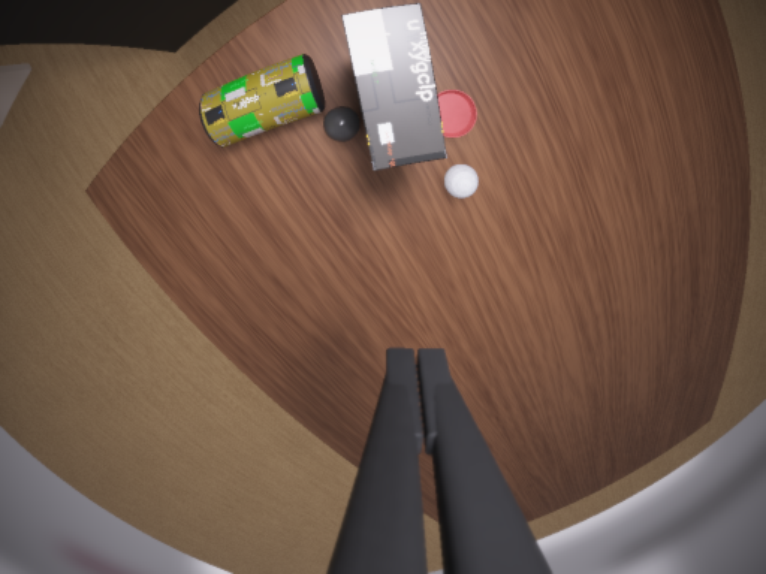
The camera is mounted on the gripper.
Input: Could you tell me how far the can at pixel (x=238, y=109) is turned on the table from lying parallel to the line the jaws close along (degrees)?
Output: 15
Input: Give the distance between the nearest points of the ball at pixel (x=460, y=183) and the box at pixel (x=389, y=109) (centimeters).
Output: 6.2
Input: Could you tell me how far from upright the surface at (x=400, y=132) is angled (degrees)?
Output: 90
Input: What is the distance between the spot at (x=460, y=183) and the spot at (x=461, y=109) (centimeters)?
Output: 8.8
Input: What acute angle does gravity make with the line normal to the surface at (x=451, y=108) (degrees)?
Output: 0
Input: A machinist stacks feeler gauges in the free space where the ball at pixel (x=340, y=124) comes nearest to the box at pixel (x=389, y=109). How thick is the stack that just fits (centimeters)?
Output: 0.7
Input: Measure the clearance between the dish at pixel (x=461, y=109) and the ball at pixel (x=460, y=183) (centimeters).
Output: 3.1
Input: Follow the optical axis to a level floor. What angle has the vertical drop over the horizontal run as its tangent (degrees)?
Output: 59
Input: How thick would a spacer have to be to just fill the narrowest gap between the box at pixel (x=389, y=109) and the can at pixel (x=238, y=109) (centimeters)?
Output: 3.8
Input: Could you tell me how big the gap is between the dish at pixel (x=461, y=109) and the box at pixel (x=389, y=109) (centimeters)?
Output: 2.3
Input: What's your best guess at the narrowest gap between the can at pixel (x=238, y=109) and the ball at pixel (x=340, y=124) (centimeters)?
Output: 0.6
